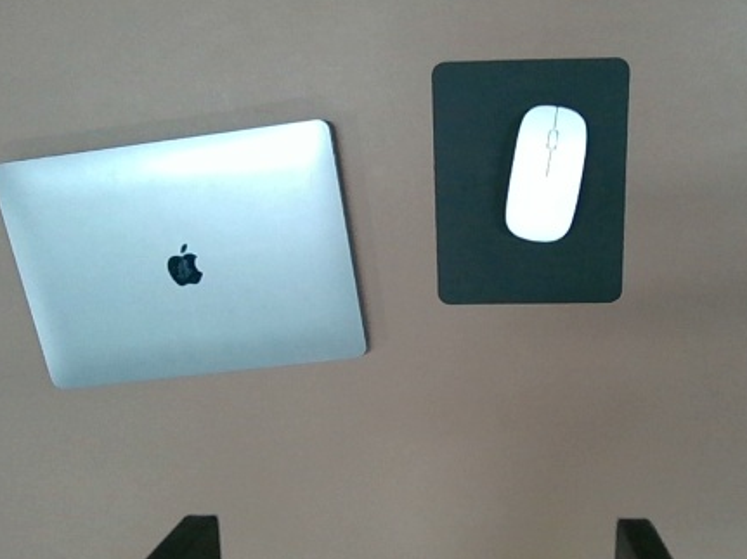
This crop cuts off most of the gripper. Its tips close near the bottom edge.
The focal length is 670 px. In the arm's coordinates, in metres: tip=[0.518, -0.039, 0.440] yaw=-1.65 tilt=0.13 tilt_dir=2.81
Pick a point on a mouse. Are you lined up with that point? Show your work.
Mouse: pixel (548, 161)
Spot straight below the gripper: (463, 263)
Gap right in the picture ≈ 0.072 m
Gap up in the picture ≈ 0.088 m
Picture right, in the arm's axes = (cos(yaw), sin(yaw)) = (cos(-1.65), sin(-1.65)) = (-0.079, -0.997)
Picture up, in the arm's axes = (-sin(yaw), cos(yaw)) = (0.997, -0.079)
Move = gap right * picture right + gap up * picture up = 0.072 * (-0.079, -0.997) + 0.088 * (0.997, -0.079) = (0.082, -0.079) m
Goal = tip + move = (0.518, -0.039) + (0.082, -0.079) = (0.600, -0.118) m
Distance to move = sqrt(0.082^2 + (-0.079)^2) = 0.114 m
Lined up (within 0.02 m)? 0.114 >= 0.02, so no
